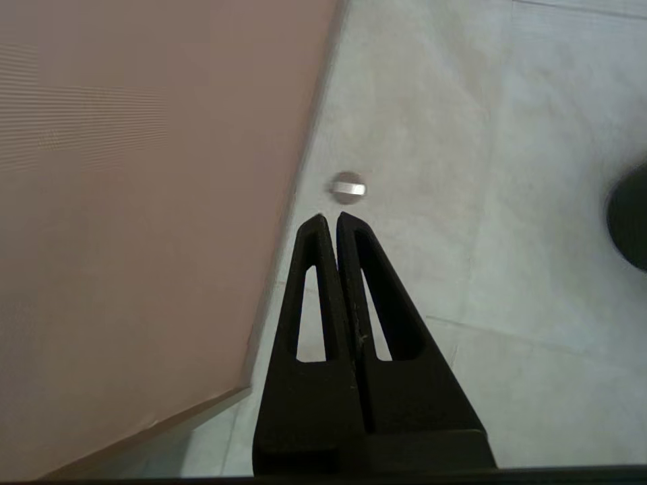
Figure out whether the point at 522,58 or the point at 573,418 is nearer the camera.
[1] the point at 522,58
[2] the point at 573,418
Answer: [2]
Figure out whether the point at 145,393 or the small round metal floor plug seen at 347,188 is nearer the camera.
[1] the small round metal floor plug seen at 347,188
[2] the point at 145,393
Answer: [2]
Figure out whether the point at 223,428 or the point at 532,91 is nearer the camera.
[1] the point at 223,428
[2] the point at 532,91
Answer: [1]
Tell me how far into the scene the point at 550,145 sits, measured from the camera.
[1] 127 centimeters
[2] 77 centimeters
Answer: [2]
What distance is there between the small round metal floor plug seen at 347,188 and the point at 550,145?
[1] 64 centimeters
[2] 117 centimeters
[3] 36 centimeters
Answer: [3]
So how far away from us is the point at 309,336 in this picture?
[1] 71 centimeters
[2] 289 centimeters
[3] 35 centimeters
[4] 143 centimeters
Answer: [1]
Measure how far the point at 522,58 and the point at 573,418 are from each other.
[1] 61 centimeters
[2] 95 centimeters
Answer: [1]
